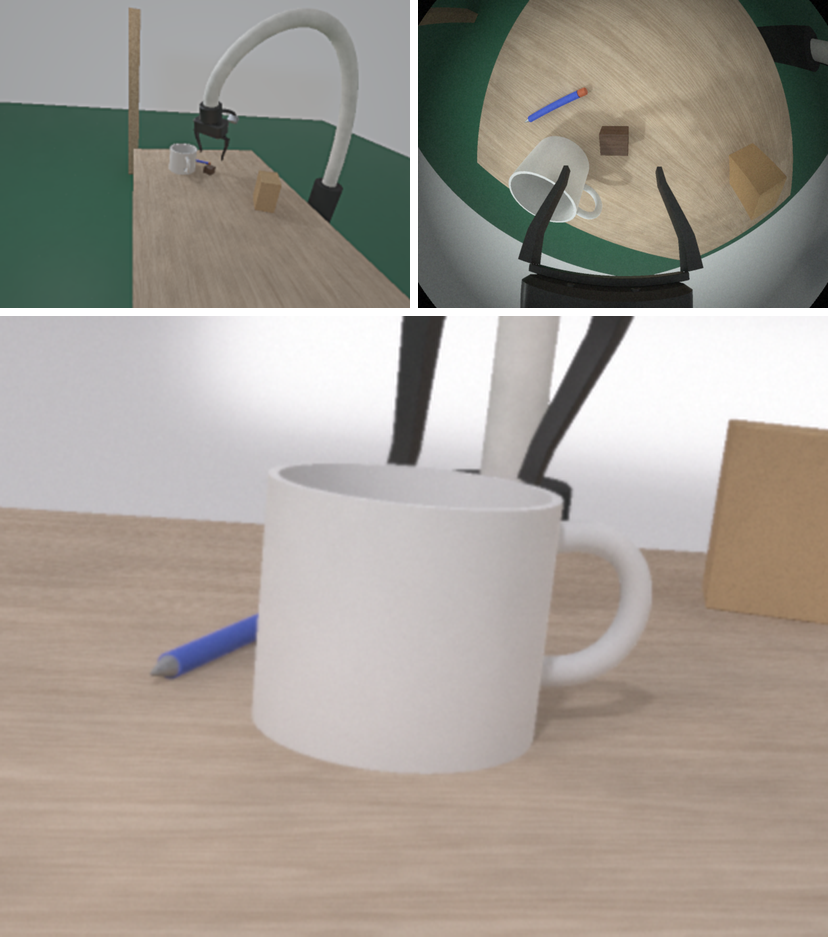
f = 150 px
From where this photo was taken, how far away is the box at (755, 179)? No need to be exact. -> About 6 inches
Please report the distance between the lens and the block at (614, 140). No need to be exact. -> About 6 inches
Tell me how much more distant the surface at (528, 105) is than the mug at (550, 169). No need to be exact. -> About 1 inch
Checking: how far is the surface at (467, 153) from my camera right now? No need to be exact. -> About 54 inches
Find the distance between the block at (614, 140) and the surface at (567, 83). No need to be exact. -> About 3 inches
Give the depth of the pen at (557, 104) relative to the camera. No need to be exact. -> About 6 inches
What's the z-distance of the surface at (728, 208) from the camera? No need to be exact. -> About 11 inches
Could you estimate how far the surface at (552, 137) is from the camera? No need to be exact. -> About 7 inches
